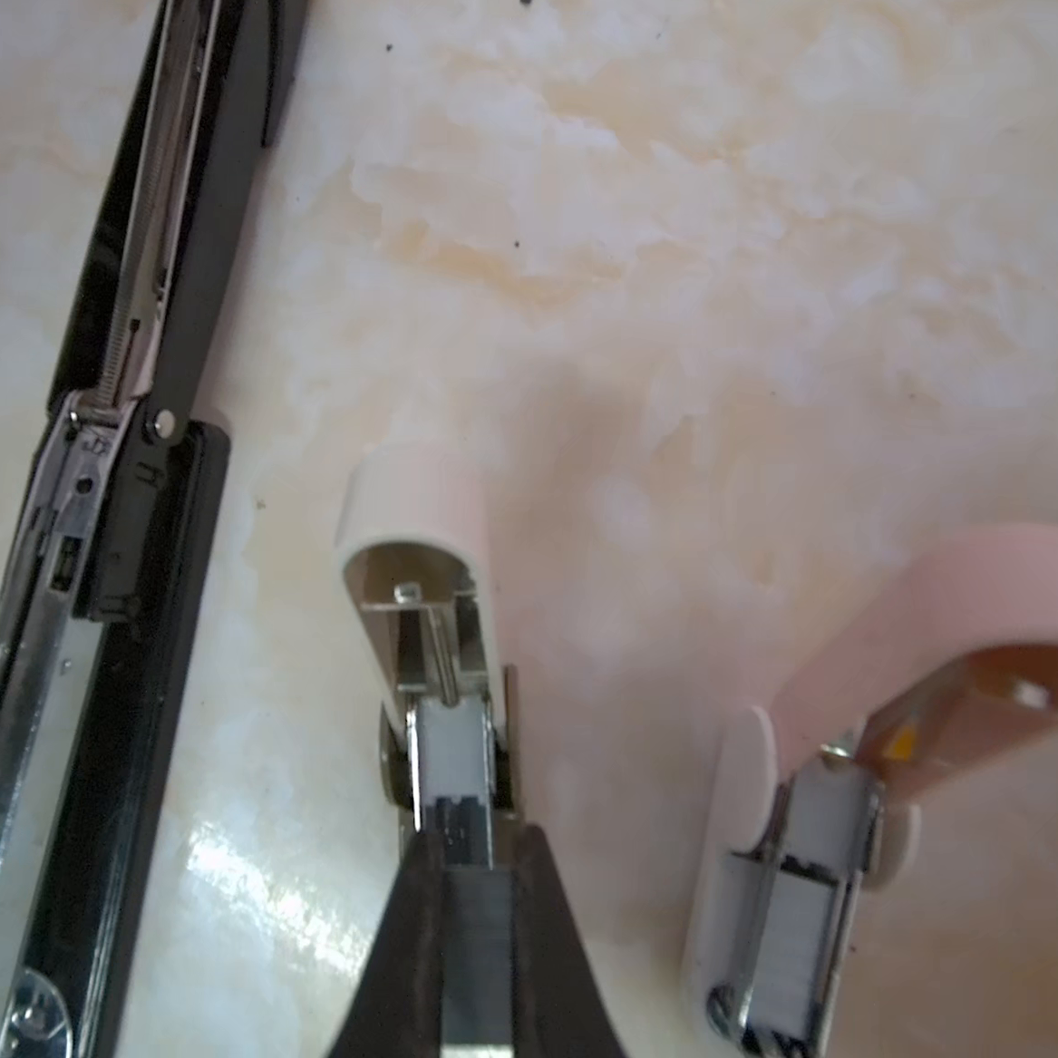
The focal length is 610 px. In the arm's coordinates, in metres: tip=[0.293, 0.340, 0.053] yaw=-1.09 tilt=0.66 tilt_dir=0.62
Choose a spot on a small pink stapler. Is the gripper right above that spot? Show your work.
Small pink stapler: pixel (973, 613)
Going straight down, the gripper lands at: (476, 823)
Error right in the picture ≈ 0.063 m
Error up in the picture ≈ 0.035 m
Picture right, in the arm's axes = (cos(yaw), sin(yaw)) = (cos(-1.09), sin(-1.09)) = (0.462, -0.887)
Picture up, in the arm's axes = (-sin(yaw), cos(yaw)) = (0.887, 0.462)
Move = error right * picture right + error up * picture up = 0.063 * (0.462, -0.887) + 0.035 * (0.887, 0.462) = (0.060, -0.040) m
Target = tip + move = (0.293, 0.340) + (0.060, -0.040) = (0.353, 0.300) m
Length of the move = sqrt(0.060^2 + (-0.040)^2) = 0.072 m
Lined up (within 0.02 m)? 0.072 >= 0.02, so no
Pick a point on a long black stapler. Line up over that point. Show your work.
Long black stapler: pixel (133, 537)
Going straight down, the gripper lands at: (476, 823)
Error right in the picture ≈ -0.075 m
Error up in the picture ≈ 0.053 m
Picture right, in the arm's axes = (cos(yaw), sin(yaw)) = (cos(-1.09), sin(-1.09)) = (0.462, -0.887)
Picture up, in the arm's axes = (-sin(yaw), cos(yaw)) = (0.887, 0.462)
Move = error right * picture right + error up * picture up = -0.075 * (0.462, -0.887) + 0.053 * (0.887, 0.462) = (0.012, 0.091) m
Target = tip + move = (0.293, 0.340) + (0.012, 0.091) = (0.305, 0.431) m
Length of the move = sqrt(0.012^2 + 0.091^2) = 0.092 m
Already lined up (within 0.02 m)? 0.092 >= 0.02, so no
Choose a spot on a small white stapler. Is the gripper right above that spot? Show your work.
Small white stapler: pixel (417, 516)
Going straight down, the gripper lands at: (476, 823)
Error right in the picture ≈ -0.004 m
Error up in the picture ≈ 0.047 m
Picture right, in the arm's axes = (cos(yaw), sin(yaw)) = (cos(-1.09), sin(-1.09)) = (0.462, -0.887)
Picture up, in the arm's axes = (-sin(yaw), cos(yaw)) = (0.887, 0.462)
Move = error right * picture right + error up * picture up = -0.004 * (0.462, -0.887) + 0.047 * (0.887, 0.462) = (0.040, 0.025) m
Target = tip + move = (0.293, 0.340) + (0.040, 0.025) = (0.333, 0.365) m
Length of the move = sqrt(0.040^2 + 0.025^2) = 0.047 m
Lined up (within 0.02 m)? 0.047 >= 0.02, so no
